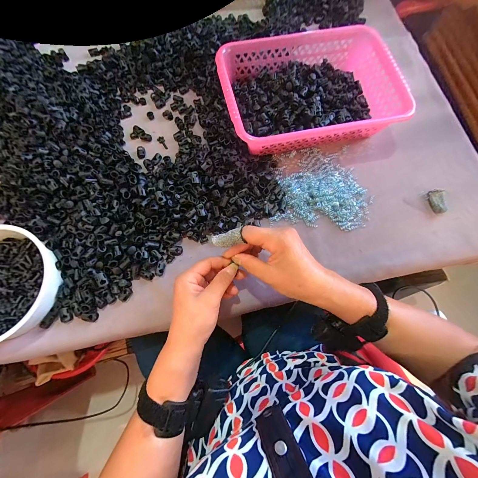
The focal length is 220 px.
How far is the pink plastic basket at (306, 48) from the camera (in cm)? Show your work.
Opposite edges: (225, 104), (403, 75)
Physical size ~ 33.7 cm
Size in the image = sqrt((403 - 225)**2 + (104 - 75)**2) = 180 px
Distance from the camera = focal length * physical size / size in the image = 220 * 33.7 / 180 = 41.2 cm
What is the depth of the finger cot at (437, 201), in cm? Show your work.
Opposite edges: (433, 189), (438, 214)
Physical size ~ 4.6 cm
Size in the image = sqrt((438 - 433)**2 + (214 - 189)**2) = 25 px
Distance from the camera = focal length * physical size / size in the image = 220 * 4.6 / 25 = 40.5 cm
